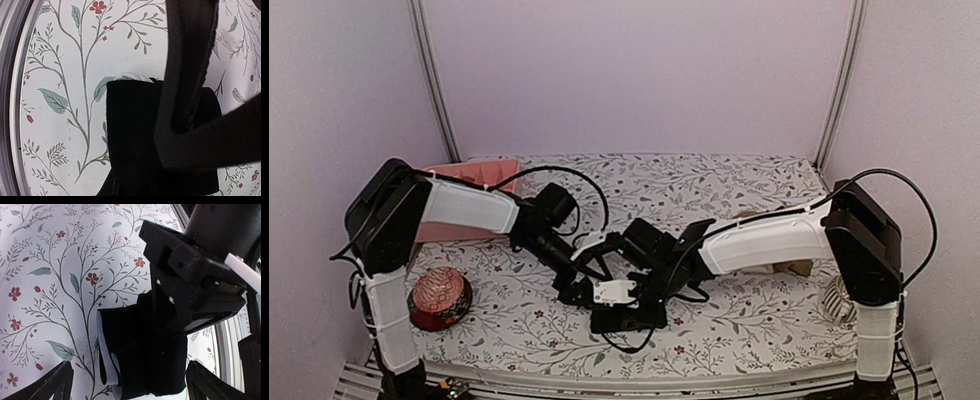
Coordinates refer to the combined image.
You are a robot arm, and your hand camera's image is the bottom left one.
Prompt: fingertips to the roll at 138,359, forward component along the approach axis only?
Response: 2.1 cm

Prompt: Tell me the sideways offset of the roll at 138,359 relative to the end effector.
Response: 0.8 cm right

